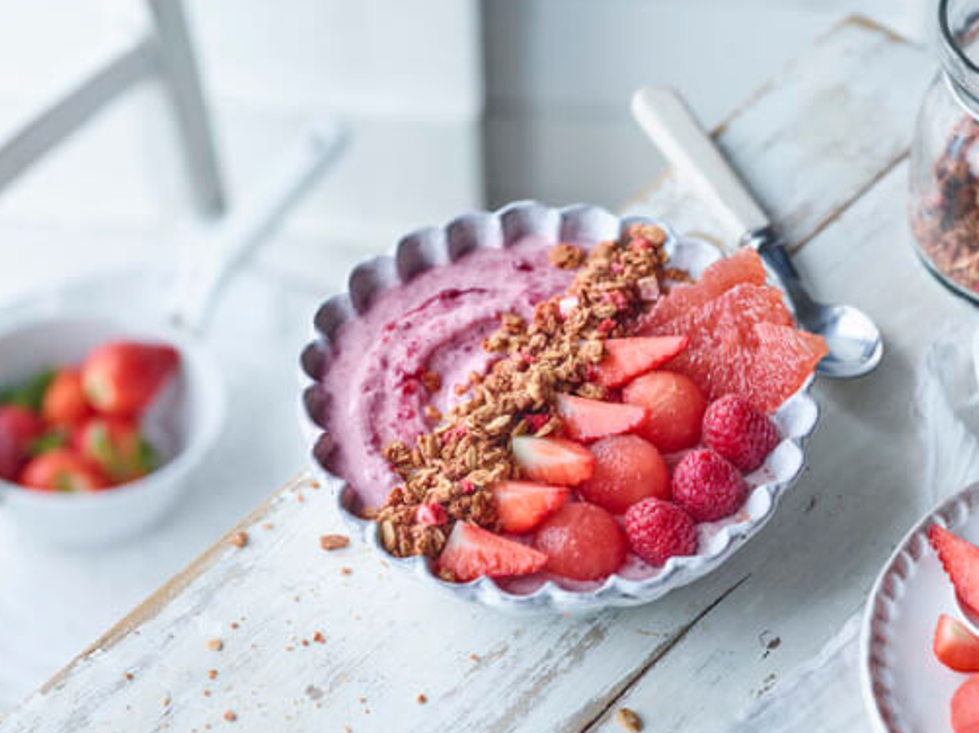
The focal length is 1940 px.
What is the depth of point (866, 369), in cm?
66.9
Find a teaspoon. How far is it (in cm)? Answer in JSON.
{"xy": [755, 231], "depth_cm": 70.3}
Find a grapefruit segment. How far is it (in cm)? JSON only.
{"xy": [736, 334], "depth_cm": 63.2}
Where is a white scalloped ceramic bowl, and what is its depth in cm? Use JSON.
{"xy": [504, 236], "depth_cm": 68.1}
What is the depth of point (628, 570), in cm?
59.1
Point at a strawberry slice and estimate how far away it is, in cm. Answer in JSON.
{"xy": [486, 554], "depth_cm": 58.7}
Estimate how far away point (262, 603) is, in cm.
63.7
